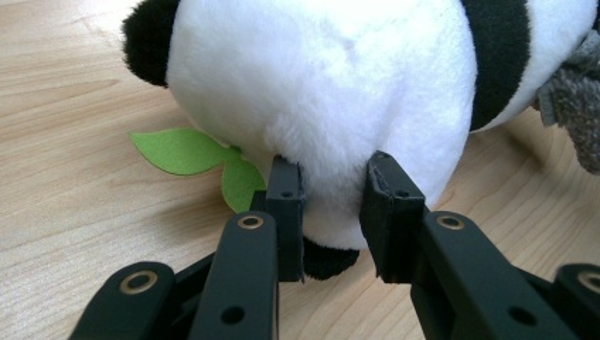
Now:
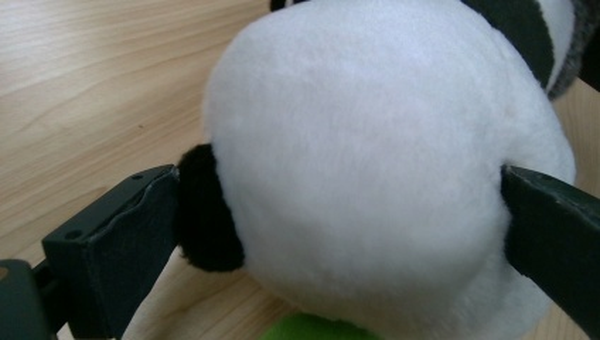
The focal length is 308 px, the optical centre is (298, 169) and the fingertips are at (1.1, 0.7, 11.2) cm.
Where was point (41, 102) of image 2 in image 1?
[90, 8]
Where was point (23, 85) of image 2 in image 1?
out of view
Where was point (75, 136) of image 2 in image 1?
[107, 38]
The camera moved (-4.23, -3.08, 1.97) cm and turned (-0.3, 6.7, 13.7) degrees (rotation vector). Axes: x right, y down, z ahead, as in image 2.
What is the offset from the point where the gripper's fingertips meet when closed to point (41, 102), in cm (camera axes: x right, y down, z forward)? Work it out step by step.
Match in image 1: (90, 8)
Lens distortion: small
With the camera's turn undone = (90, 8) rotated by (0.3, -6.7, -13.7) degrees = (-5, 54)
Disparity in y = 54 − 102 = -48 px
Pixels from centre = 54 − 169 = -115 px
Depth = (focal length × move down − pixels from centre × move ahead) / disparity = (308 × (-3.08) − (-115) × 1.97) / (-48) = (-948.64 − (-226.55)) / (-48) = -722.09 / (-48) = 15.0 cm
Right of the camera ≈ -12.7 cm
Down from the camera ≈ -3.3 cm
From the fingertips = (right, down, depth) − fingertips = (-12.7, -3.3, 15.0) − (1.1, 0.7, 11.2) = (-13.8, -4.0, 3.8) cm
Would the fingertips close on that exact spot? no
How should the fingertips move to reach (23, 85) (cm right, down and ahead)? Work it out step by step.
Match in image 1: out of view, so can't triangulate
Depth by eye ≈ 14.8 cm
Right of the camera ≈ -13.4 cm
Down from the camera ≈ -4.1 cm
From the fingertips = (right, down, depth) − fingertips = (-13.4, -4.1, 14.8) − (1.1, 0.7, 11.2) = (-14.5, -4.8, 3.6) cm
Would the fingertips close on that exact spot? no
